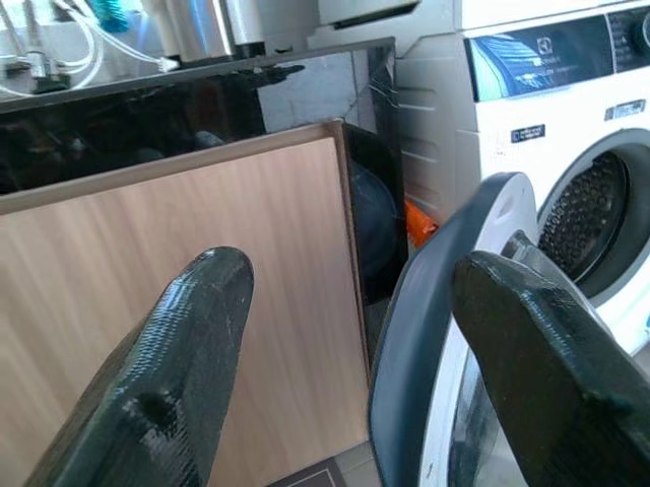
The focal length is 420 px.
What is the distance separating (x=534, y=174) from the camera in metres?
0.587

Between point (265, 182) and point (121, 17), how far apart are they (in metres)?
0.583

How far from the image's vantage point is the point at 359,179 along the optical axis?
24.62 inches

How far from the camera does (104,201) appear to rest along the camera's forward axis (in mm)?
506

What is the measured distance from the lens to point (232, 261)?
9.2 cm

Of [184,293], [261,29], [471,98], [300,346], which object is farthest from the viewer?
[261,29]

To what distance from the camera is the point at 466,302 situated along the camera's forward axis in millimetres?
99

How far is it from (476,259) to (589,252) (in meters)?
0.891

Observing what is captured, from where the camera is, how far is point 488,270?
87mm

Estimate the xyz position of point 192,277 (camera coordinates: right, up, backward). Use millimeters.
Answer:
(-26, -7, -78)

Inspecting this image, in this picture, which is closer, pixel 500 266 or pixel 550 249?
pixel 500 266

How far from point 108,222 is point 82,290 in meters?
0.100

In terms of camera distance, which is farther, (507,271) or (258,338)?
(258,338)

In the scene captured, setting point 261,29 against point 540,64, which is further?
point 261,29

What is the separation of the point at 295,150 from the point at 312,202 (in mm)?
83

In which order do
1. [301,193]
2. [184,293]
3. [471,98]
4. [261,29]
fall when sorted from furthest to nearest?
[261,29]
[301,193]
[471,98]
[184,293]

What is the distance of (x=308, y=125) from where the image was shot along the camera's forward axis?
0.564 meters

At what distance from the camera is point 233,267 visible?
0.295 ft

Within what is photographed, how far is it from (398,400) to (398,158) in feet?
1.378

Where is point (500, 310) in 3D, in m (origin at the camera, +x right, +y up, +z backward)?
(0.033, -0.013, -0.080)

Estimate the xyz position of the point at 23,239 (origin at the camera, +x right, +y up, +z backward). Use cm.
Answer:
(-36.9, 0.4, -48.6)

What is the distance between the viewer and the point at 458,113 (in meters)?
0.547

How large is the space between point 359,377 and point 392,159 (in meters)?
0.426
